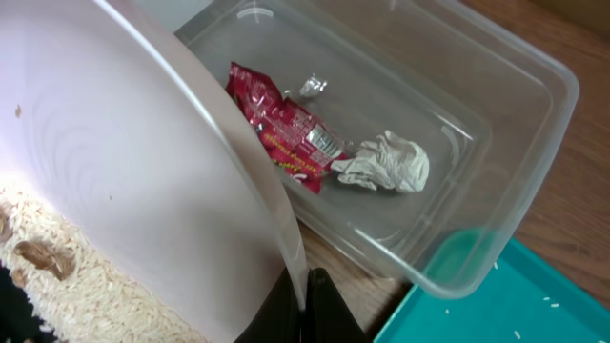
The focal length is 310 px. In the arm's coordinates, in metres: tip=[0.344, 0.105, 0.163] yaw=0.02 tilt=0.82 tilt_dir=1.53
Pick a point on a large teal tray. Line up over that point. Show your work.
Large teal tray: at (507, 313)
Going straight down, the gripper lands at: (290, 286)
Offset right in the image ≈ 0.179 m
Offset up in the image ≈ -0.021 m
Image right, in the arm's axes = (cos(yaw), sin(yaw)) = (cos(0.02), sin(0.02)) = (1.000, 0.020)
Image up, in the arm's axes = (-sin(yaw), cos(yaw)) = (-0.020, 1.000)
Move = offset right · image right + offset up · image up = 0.179 · (1.000, 0.020) + (-0.021) · (-0.020, 1.000) = (0.179, -0.017) m
Goal = tip + move = (0.344, 0.105) + (0.179, -0.017) = (0.523, 0.088) m
Length of the move = √(0.179² + (-0.017)²) = 0.180 m
Already lined up (within 0.02 m)? 0.180 ≥ 0.02, so no
